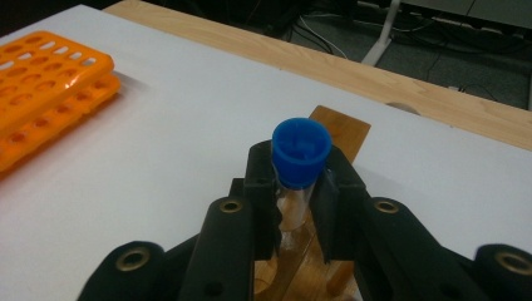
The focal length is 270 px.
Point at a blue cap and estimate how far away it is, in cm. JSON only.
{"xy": [301, 142], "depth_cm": 7.9}
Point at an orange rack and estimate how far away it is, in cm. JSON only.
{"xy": [58, 80], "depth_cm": 25.5}
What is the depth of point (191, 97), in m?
0.312
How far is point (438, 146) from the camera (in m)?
0.264
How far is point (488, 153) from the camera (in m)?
0.257
